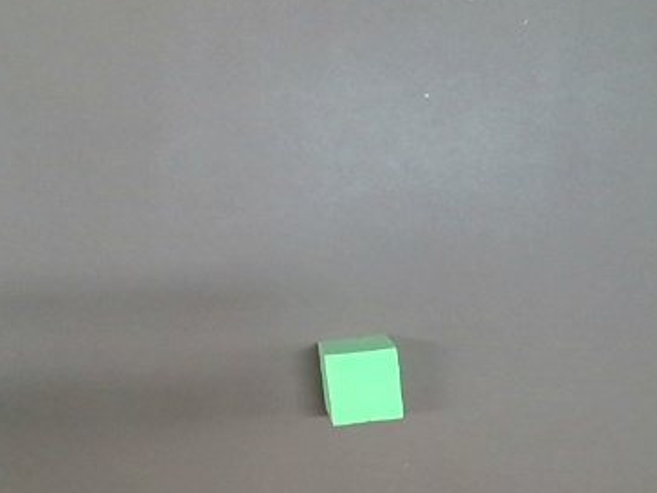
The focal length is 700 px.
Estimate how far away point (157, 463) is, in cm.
63.0
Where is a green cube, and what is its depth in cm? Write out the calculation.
Pixel: (360, 366)
Edges: (356, 339), (366, 421)
Size in the image = sqrt((366 - 356)**2 + (421 - 339)**2) = 83 px
True size ~ 6.8 cm
Distance = focal length * true size / size in the image = 700 * 6.8 / 83 = 57.3 cm
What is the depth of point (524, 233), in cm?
60.8
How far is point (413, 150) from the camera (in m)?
0.597
